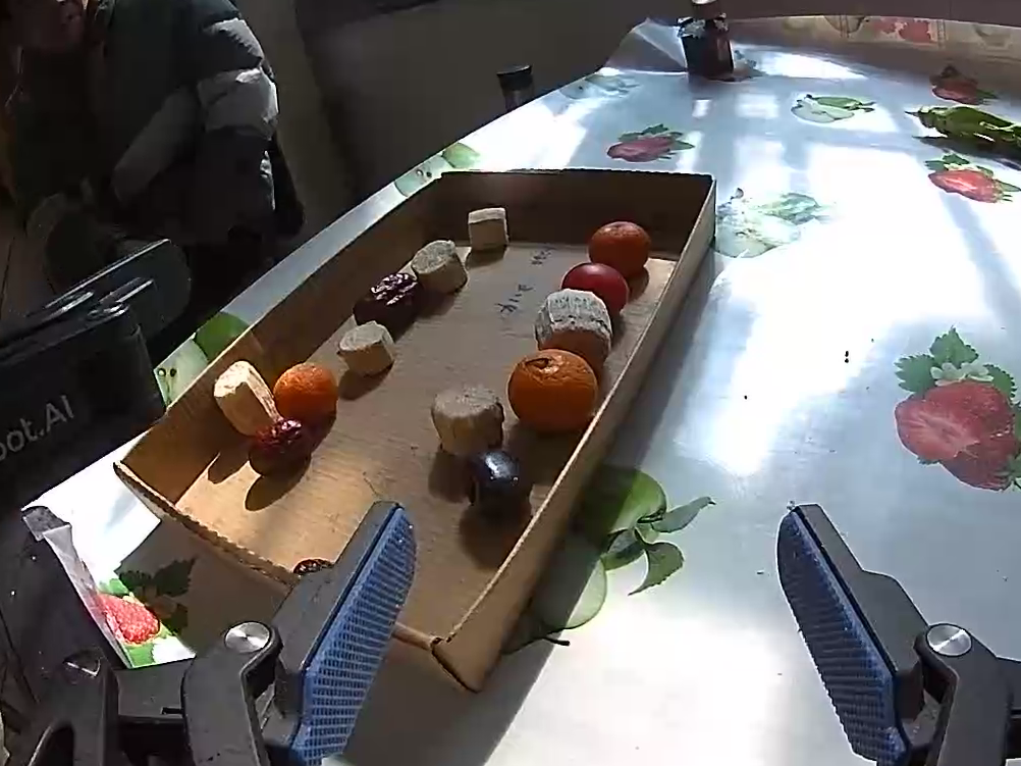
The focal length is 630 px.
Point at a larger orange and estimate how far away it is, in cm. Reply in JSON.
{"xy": [554, 384], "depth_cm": 24.3}
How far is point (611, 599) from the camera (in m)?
0.196
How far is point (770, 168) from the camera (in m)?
0.445
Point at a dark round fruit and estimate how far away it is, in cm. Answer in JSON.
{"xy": [498, 490], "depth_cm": 21.7}
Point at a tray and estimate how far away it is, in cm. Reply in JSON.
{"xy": [186, 467], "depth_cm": 26.3}
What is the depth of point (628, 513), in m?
0.223
